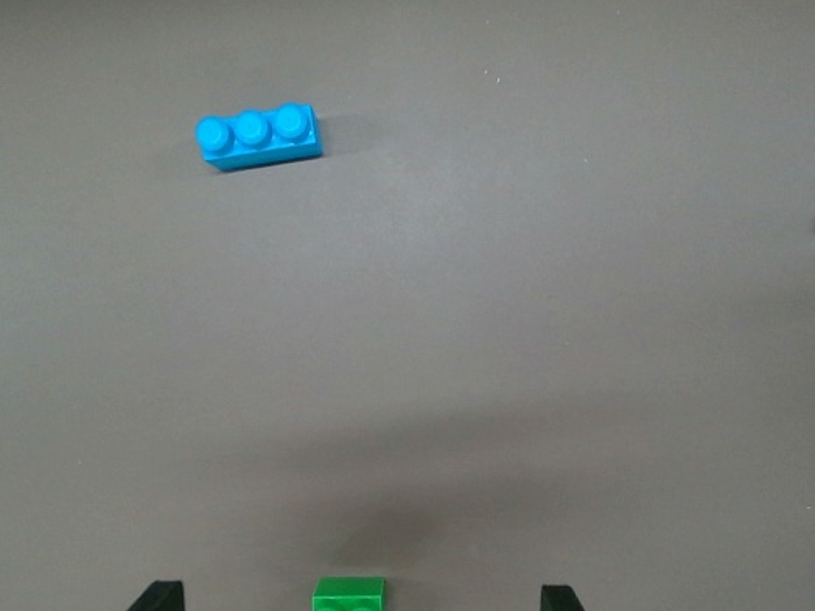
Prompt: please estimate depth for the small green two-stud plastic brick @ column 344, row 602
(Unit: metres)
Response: 0.534 m

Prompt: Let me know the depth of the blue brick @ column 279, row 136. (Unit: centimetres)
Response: 48.3 cm

